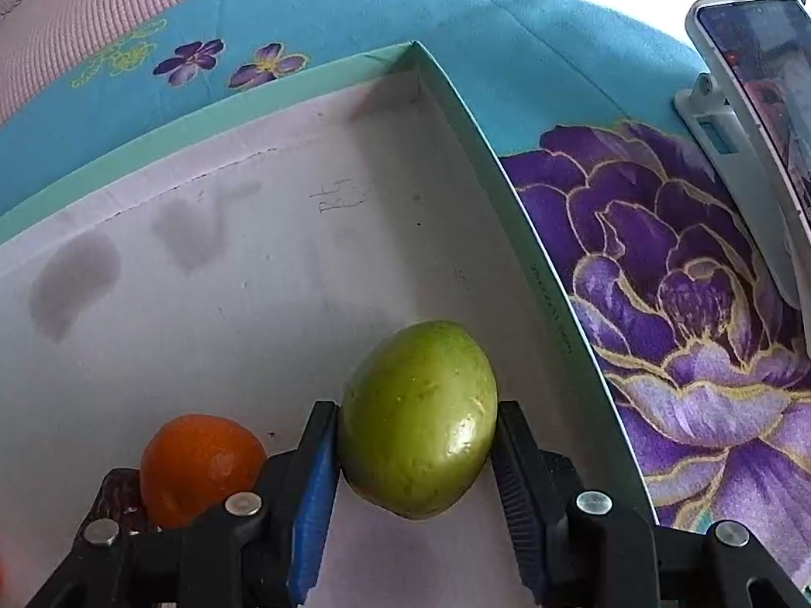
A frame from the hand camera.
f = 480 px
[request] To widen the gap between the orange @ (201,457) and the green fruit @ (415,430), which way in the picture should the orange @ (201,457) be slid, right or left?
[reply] left
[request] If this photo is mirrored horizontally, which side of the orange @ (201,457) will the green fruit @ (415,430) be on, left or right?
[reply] left
